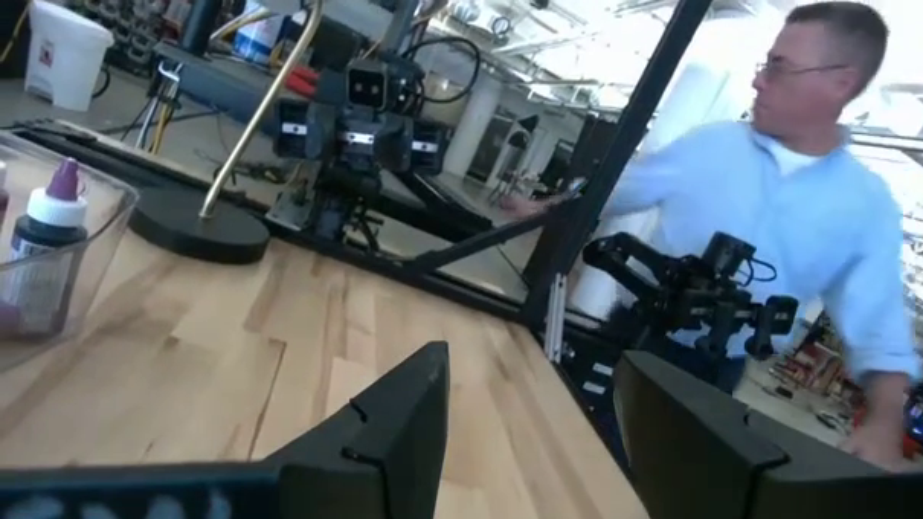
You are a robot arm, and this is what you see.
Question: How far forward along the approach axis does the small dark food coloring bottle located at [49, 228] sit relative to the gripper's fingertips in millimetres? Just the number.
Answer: 198

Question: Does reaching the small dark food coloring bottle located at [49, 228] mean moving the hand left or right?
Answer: left

